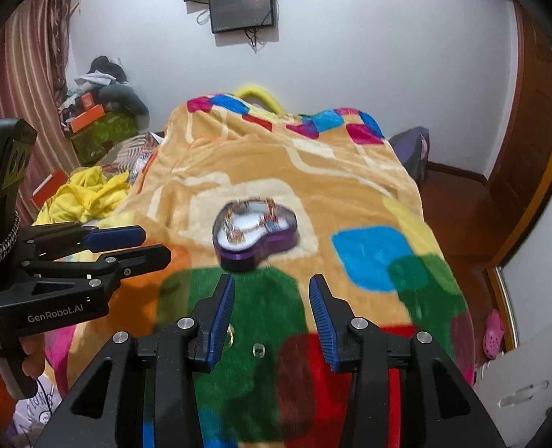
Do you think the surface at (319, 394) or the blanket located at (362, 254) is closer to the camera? surface at (319, 394)
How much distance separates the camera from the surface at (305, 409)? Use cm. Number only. 12.9
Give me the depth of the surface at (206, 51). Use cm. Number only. 111.3
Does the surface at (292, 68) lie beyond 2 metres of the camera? No
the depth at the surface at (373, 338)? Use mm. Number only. 67
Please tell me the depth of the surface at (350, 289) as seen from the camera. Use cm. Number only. 20.9
